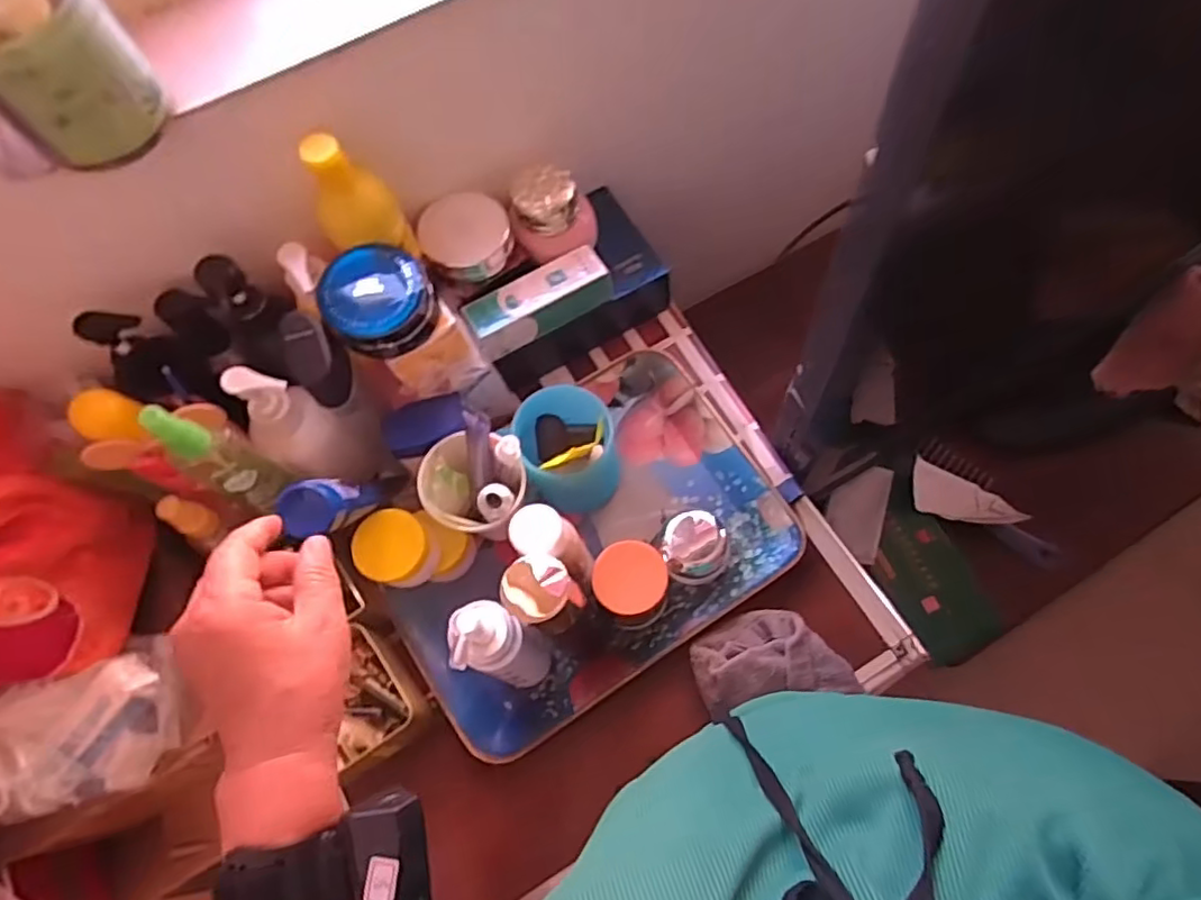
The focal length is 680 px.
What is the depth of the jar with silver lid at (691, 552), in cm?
57.8
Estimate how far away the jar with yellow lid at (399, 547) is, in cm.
54.6
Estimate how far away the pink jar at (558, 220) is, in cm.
57.3
